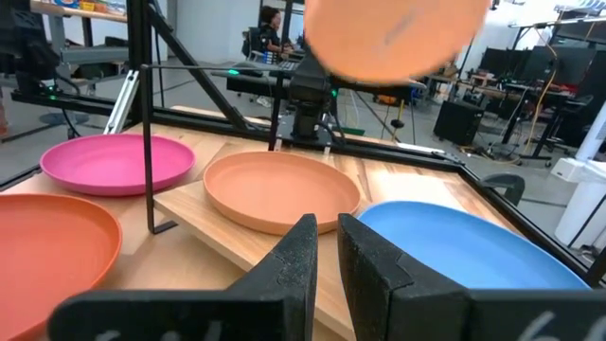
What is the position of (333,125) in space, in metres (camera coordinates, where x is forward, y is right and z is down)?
(0.741, 0.079, -0.112)

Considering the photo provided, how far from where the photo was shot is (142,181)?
0.439 metres

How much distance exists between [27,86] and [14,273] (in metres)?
0.584

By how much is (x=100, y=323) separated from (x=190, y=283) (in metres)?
0.278

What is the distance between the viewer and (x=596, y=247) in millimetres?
2047

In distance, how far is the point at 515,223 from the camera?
49.7 centimetres

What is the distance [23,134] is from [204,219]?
274.5cm

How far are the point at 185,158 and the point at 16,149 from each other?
232.3cm

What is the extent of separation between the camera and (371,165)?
2.115 ft

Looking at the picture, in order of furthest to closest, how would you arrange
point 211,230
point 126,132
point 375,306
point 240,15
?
point 240,15
point 126,132
point 211,230
point 375,306

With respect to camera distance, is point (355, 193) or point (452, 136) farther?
point (452, 136)

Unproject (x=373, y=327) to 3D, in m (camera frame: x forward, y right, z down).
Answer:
(0.069, 0.017, 0.035)

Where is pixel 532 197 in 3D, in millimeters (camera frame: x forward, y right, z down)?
(2733, 2086, 232)

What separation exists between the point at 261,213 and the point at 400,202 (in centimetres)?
15.5

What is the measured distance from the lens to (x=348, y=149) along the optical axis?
26.72 inches

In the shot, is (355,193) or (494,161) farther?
(494,161)

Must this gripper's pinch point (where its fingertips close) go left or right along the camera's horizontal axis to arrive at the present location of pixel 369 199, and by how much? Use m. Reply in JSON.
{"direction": "right", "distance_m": 0.102}

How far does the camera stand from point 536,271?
11.38 inches

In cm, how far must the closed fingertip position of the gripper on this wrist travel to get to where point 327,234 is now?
22.1

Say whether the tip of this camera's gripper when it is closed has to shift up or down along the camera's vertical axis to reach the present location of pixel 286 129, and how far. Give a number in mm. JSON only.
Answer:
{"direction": "up", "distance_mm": 115}

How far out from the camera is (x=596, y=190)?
2.046 metres

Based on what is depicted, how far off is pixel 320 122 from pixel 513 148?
3848 mm

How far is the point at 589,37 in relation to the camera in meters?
3.531

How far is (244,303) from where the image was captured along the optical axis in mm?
34

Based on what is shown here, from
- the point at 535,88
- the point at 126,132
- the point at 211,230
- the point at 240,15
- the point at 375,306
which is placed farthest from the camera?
the point at 240,15

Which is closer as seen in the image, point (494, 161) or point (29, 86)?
point (29, 86)

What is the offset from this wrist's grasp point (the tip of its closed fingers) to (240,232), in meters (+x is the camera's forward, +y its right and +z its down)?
(0.190, -0.069, 0.041)
